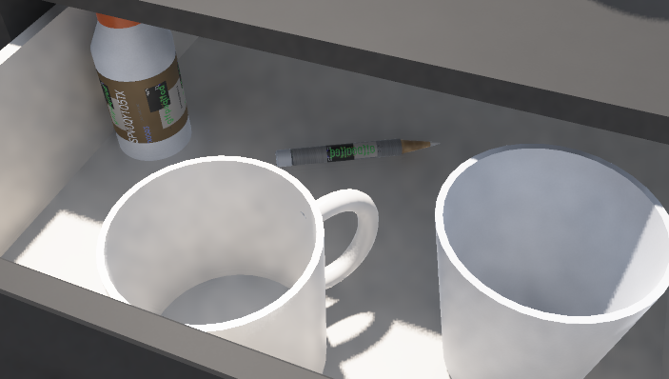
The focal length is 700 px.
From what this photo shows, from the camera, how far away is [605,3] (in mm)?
314

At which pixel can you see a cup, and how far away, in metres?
(544, 261), 0.338 metres

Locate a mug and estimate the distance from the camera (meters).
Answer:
[232,252], 0.358 meters

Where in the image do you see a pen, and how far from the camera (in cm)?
[348, 151], 43.0 cm

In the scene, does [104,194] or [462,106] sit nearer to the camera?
[104,194]

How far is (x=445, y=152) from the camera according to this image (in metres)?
0.44

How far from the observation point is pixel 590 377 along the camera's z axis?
1.102 feet

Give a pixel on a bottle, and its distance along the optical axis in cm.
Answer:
[142, 87], 39.7 cm

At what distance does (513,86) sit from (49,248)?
0.27 m

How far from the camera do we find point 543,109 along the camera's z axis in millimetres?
279

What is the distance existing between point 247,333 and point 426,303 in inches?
5.25

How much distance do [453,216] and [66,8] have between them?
24.2 cm

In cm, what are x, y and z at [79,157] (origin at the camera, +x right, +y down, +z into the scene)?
(-15.7, -2.0, 43.0)

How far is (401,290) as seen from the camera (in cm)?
37.0

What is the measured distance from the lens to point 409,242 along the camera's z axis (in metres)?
0.39

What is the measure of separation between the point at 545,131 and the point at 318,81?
0.16 m

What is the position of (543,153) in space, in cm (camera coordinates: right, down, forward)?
(8.9, -1.5, 30.4)

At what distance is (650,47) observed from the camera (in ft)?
0.95

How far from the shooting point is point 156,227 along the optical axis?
0.32 meters
